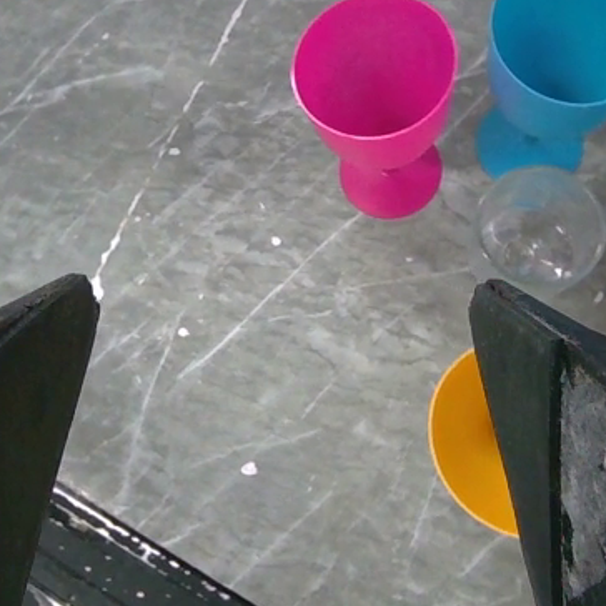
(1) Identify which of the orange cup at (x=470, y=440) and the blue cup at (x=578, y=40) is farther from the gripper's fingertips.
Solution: blue cup
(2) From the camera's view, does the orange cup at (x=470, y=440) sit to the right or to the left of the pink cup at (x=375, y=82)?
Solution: right
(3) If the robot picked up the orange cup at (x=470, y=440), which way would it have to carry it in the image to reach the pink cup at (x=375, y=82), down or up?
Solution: up
